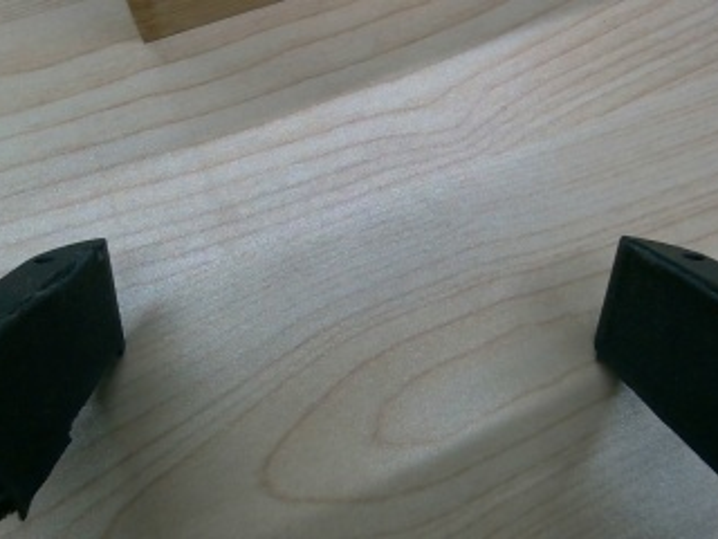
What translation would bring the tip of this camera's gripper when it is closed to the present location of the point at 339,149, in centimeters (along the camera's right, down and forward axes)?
(-0.7, -3.0, 0.1)

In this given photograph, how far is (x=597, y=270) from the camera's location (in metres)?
0.11

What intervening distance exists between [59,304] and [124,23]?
0.306 feet

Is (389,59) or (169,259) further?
(389,59)

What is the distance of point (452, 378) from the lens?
0.10 metres

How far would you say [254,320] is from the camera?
96 millimetres

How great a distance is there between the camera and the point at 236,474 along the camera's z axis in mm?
85

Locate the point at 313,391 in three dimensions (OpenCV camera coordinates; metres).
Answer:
(-0.009, 0.023, 0.092)

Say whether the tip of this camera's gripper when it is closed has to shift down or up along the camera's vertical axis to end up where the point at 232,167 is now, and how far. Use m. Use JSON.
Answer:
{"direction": "up", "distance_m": 0.025}

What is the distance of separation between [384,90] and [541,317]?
0.212 feet

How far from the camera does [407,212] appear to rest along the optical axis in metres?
0.11

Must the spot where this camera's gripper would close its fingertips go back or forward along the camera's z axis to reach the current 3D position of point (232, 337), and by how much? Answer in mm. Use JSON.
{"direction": "back", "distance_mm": 17}

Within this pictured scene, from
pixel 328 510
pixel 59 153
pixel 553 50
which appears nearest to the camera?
pixel 328 510

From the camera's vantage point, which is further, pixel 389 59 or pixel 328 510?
pixel 389 59

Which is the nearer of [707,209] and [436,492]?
[436,492]

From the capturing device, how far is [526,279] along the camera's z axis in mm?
104

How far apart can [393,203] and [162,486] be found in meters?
0.07

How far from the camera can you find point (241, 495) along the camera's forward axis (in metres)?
0.08

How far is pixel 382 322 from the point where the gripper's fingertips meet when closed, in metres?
0.02

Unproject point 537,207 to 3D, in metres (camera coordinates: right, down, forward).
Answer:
(0.039, -0.014, 0.111)

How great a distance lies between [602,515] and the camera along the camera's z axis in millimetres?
88

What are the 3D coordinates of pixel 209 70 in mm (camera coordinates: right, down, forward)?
(-37, -50, 119)

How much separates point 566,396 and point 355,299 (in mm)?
44

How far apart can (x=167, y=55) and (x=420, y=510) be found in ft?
0.39

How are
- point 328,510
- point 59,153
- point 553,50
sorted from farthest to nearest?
1. point 553,50
2. point 59,153
3. point 328,510

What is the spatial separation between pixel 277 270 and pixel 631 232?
0.255ft

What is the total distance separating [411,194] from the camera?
11.0 cm
